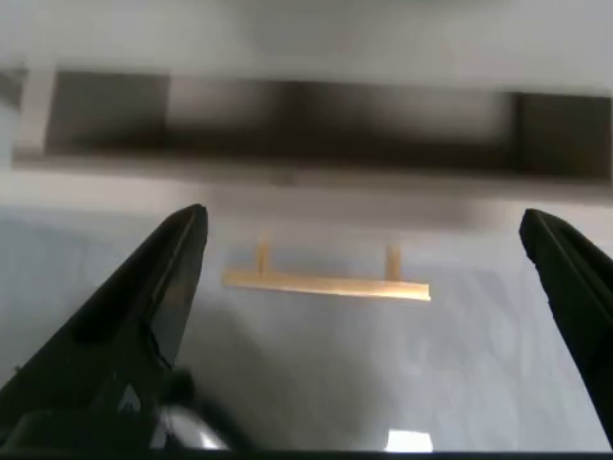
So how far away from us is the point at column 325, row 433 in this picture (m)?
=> 0.671m
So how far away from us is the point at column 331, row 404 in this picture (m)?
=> 0.670m
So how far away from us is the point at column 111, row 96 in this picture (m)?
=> 0.336m
